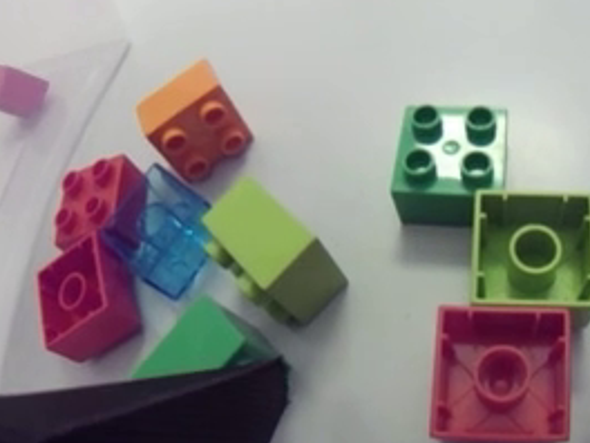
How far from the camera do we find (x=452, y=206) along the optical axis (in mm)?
137

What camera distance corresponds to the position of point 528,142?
0.152m

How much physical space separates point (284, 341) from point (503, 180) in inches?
3.19

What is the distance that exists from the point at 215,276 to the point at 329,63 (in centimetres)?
9.5

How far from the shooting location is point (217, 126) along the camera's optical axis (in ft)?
0.573

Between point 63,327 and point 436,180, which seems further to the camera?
point 63,327

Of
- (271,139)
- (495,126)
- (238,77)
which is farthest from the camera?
(238,77)

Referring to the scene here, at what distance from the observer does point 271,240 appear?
13.1cm

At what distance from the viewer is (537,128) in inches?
6.01

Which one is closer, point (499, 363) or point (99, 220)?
point (499, 363)

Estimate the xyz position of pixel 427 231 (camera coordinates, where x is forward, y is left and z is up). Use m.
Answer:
(0.150, -0.040, -0.003)

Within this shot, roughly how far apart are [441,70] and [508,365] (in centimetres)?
11.5

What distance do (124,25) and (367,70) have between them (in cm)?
17.0

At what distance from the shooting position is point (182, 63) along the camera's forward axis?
234mm

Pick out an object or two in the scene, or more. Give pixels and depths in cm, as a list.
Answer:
- lime hollow brick [535, 244]: 11.9 cm
- red brick [499, 374]: 11.1 cm
- green brick [452, 148]: 14.0 cm

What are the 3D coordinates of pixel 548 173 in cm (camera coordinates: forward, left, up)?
(14.4, -7.9, 1.6)

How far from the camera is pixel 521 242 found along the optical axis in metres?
0.119

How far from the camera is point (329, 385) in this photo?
139 mm
